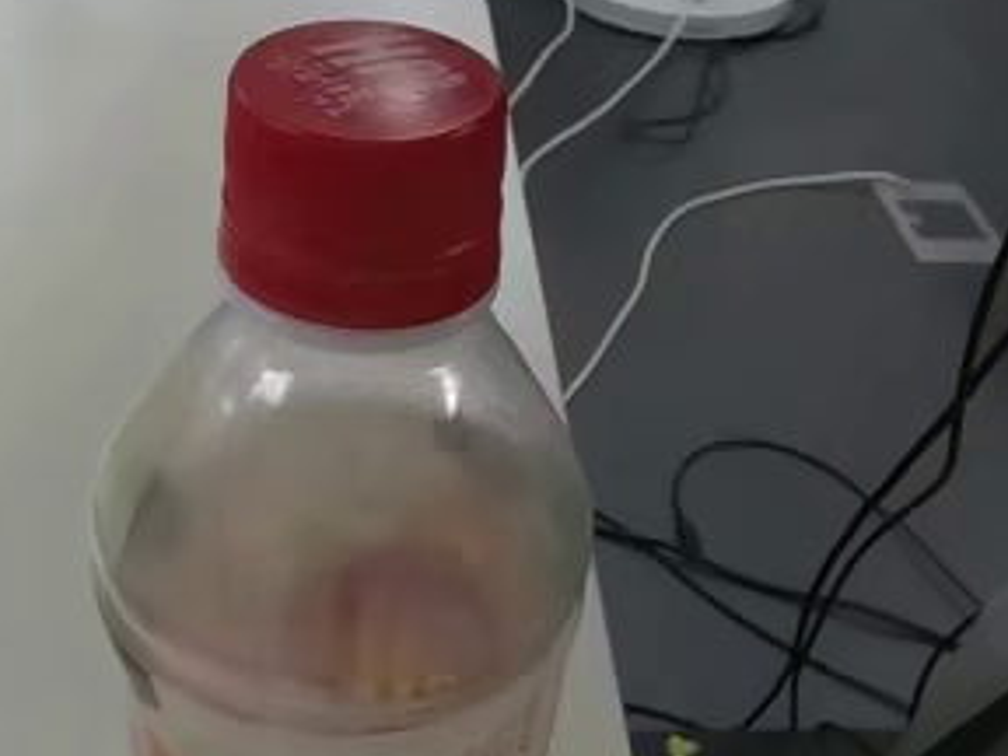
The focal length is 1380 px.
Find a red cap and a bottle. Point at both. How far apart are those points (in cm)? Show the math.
Red cap: pixel (337, 176), depth ≈ 13.8 cm
Bottle: pixel (344, 579), depth ≈ 16.2 cm
Difference in the image plane ≈ 4.2 cm
Depth difference = 16.2 - 13.8 = 2.4 cm
Distance = sqrt(difference in the image plane^2 + depth difference^2) = sqrt(4.2^2 + 2.4^2) = 4.8 cm
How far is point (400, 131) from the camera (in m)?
0.137
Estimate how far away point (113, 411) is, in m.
0.431
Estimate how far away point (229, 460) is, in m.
0.161
